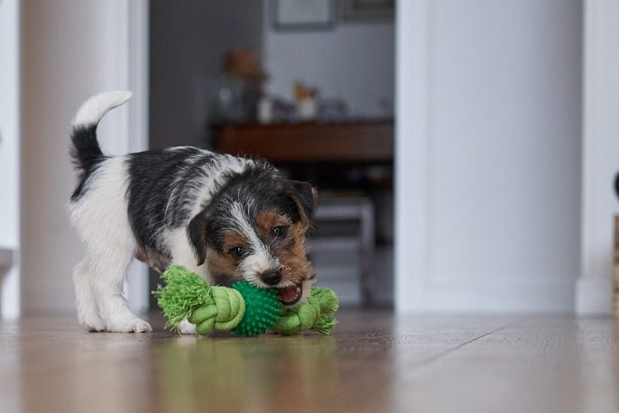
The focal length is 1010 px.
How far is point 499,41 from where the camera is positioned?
14.0ft

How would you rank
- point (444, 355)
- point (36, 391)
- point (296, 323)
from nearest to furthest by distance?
1. point (36, 391)
2. point (444, 355)
3. point (296, 323)

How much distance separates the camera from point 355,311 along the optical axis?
13.4 ft

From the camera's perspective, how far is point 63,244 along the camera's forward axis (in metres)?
4.46

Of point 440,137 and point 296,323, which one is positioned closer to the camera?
point 296,323

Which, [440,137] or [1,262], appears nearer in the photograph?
[1,262]

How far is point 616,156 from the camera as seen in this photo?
355 cm

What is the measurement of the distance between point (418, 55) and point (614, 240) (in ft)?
4.80

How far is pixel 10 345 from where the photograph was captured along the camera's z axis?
1.35 metres

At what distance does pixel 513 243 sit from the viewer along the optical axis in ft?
13.9

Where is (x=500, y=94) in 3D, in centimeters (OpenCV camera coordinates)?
(80, -47, 425)

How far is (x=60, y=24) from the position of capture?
4.47 meters

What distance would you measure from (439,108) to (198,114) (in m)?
2.07

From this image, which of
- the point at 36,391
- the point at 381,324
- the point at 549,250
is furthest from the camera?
the point at 549,250

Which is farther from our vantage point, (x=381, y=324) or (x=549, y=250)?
(x=549, y=250)

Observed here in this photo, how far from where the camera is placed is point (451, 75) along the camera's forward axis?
429 centimetres

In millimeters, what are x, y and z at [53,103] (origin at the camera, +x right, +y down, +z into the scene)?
(-1124, -453, 4464)

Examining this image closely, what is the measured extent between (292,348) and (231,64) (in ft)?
17.3

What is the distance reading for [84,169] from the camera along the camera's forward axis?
1864mm

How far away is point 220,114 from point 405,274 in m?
2.39

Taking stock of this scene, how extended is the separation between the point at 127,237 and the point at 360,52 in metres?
5.79

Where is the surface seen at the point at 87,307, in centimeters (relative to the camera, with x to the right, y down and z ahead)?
(-39, 18, 180)

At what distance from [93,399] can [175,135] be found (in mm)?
4904
